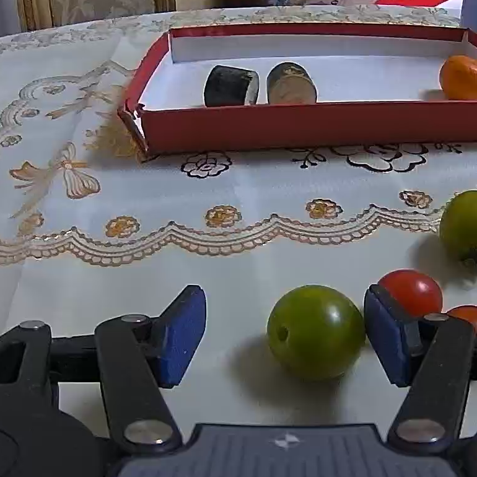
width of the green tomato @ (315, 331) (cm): 3.3
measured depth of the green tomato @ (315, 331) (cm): 14.1
